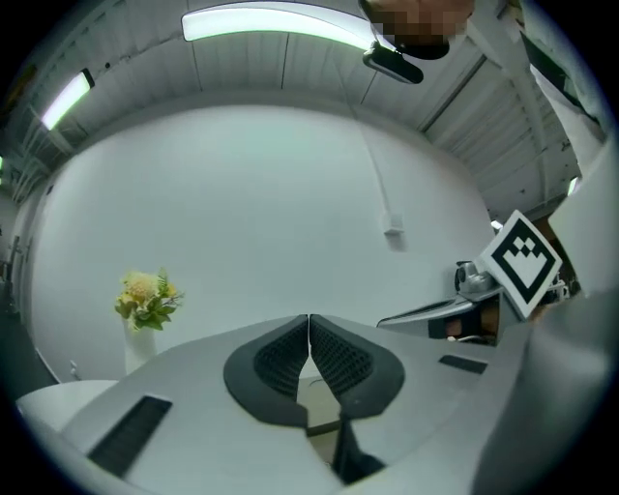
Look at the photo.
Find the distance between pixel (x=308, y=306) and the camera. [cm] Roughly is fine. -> 45 cm.
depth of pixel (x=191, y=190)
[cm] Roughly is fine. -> 47 cm.
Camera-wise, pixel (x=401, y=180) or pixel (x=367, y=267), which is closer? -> Pixel (x=367, y=267).
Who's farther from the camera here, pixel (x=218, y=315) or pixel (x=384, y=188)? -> Pixel (x=384, y=188).
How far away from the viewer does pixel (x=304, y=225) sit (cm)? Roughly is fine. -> 52 cm.
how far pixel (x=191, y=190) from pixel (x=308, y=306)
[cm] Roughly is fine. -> 63 cm.
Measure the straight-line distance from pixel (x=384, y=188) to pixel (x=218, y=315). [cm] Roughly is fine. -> 87 cm.
